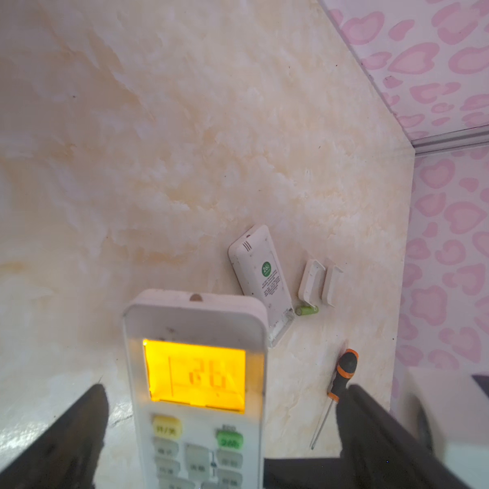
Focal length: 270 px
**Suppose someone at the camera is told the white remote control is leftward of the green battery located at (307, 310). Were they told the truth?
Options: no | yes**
yes

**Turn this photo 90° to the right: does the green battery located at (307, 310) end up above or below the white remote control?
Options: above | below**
below

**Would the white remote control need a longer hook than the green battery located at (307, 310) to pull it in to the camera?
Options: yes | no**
no

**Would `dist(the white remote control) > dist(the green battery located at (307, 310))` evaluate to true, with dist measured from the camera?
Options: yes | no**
no

